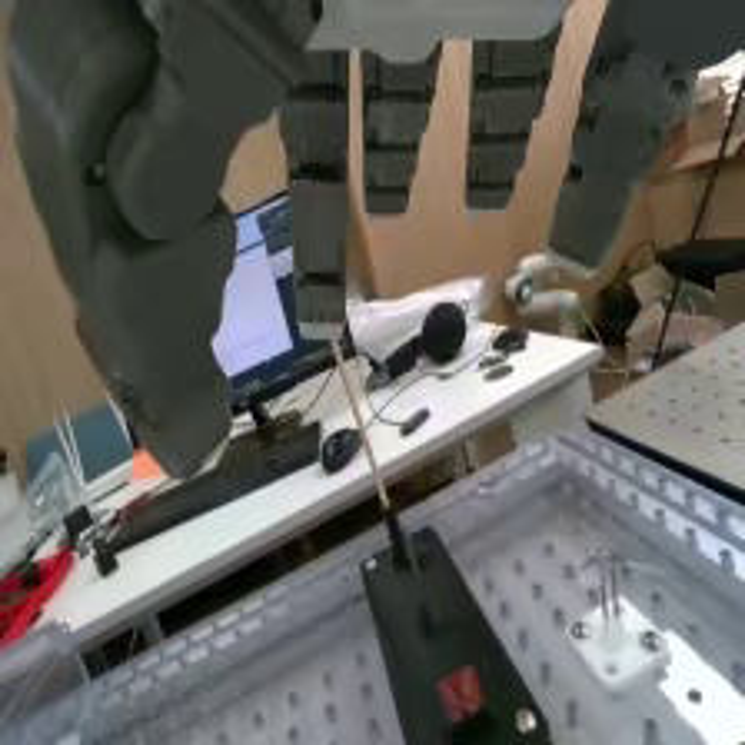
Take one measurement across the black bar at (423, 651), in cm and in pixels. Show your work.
Physical size ≈ 6.8 cm
Opposite edges: (386, 673), (485, 617)
Apparent size = √((485 − 386)² + (673 − 617)²) = 114 px
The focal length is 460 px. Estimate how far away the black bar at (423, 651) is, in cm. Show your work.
Depth = focal length × physical size / apparent size = 460 × 6.8 / 114 = 27.4 cm
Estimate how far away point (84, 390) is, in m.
2.630
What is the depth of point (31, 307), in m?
2.557
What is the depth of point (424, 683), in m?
0.268
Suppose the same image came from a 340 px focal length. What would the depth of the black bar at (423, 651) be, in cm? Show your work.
Depth = focal length × physical size / apparent size = 340 × 6.8 / 114 = 20.3 cm
